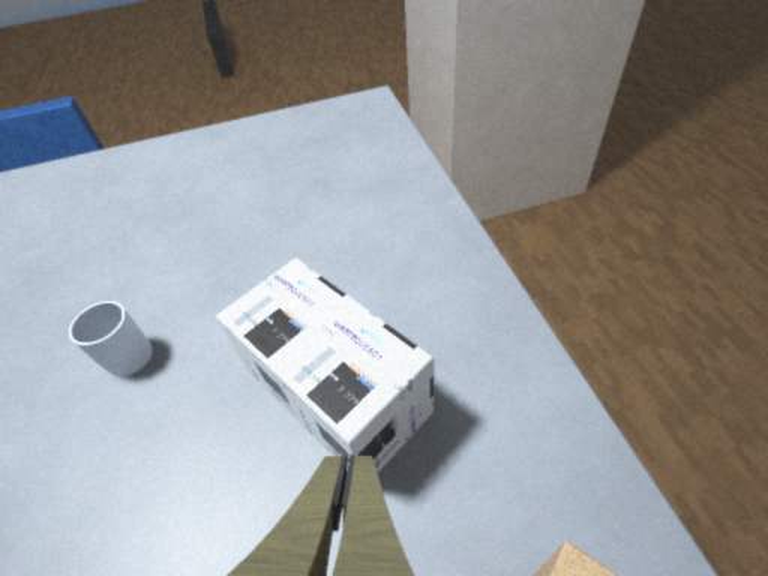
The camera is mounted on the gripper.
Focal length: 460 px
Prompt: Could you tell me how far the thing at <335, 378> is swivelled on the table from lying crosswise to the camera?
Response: 44 deg

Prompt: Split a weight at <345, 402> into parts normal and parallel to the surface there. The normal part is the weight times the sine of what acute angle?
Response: 90 deg

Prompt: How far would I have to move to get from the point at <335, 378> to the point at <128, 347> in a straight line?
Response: 162 mm

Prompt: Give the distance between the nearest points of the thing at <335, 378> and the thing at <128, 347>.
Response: 74 mm

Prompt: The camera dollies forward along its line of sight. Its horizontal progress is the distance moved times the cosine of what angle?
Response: 49 deg

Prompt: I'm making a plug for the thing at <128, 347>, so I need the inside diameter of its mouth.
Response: 32 mm

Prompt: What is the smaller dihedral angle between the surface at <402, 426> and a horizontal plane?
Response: 90 deg

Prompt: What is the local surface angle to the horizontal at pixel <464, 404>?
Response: 0 deg

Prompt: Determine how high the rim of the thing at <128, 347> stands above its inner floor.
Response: 39 mm

